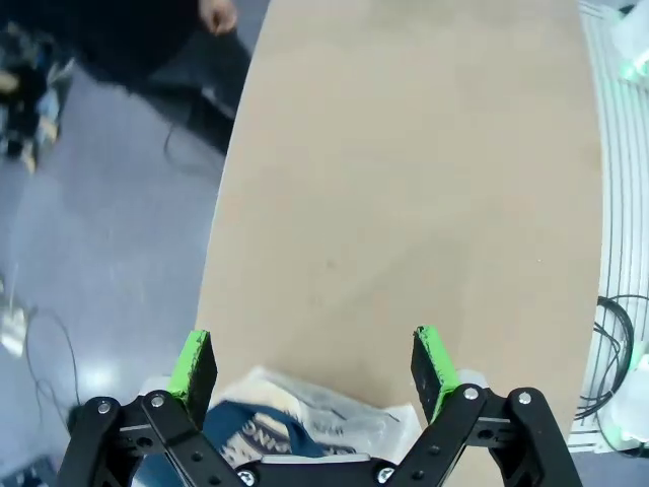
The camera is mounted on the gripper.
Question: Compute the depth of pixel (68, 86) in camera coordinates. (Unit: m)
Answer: 1.711 metres.

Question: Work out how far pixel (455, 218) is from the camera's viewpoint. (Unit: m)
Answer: 0.486 metres.

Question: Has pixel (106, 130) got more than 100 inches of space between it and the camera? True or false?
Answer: False.

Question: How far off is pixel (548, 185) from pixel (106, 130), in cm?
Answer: 191.1 centimetres.

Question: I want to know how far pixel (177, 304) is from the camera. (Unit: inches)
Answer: 57.0 inches.

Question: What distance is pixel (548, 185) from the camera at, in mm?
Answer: 467 millimetres.

